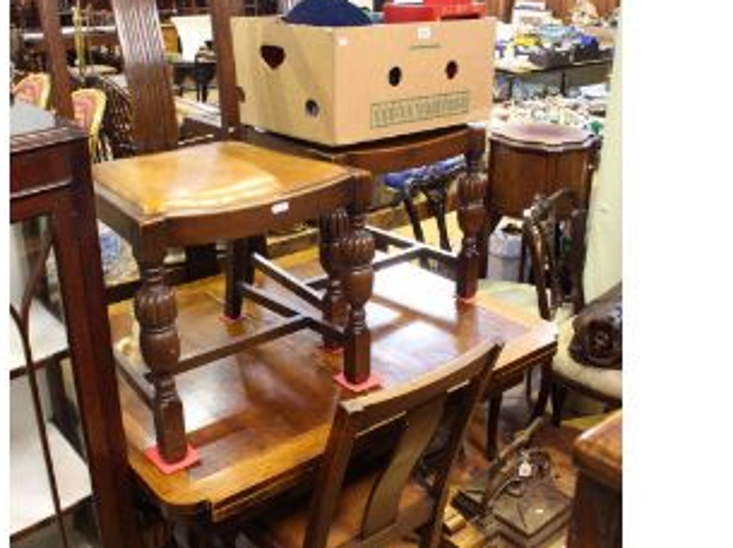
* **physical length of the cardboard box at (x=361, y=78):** 0.5 meters
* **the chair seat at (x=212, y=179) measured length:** 0.5 meters
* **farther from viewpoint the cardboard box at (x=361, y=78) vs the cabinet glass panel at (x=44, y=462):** the cardboard box
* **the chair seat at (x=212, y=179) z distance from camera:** 2.0 meters
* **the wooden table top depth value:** 2.2 meters
